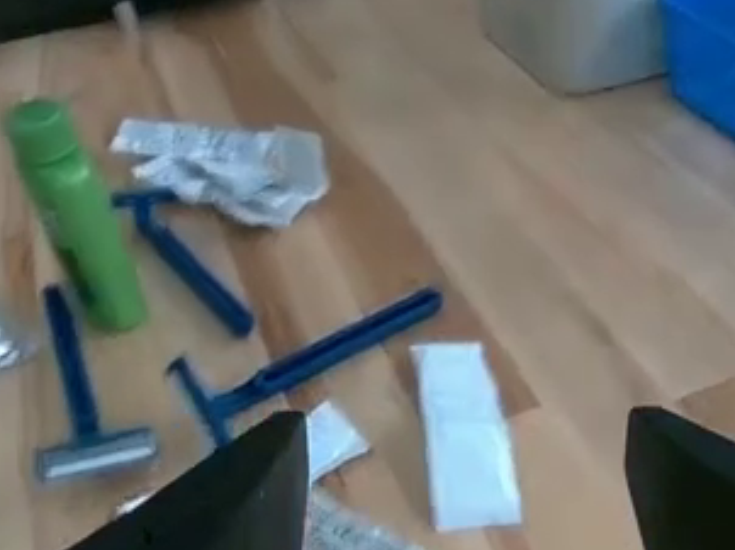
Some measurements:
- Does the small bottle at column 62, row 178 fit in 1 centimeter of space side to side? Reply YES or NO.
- NO
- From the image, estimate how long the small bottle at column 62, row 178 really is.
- approx. 10 centimeters
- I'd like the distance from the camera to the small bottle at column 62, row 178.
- approx. 29 centimeters
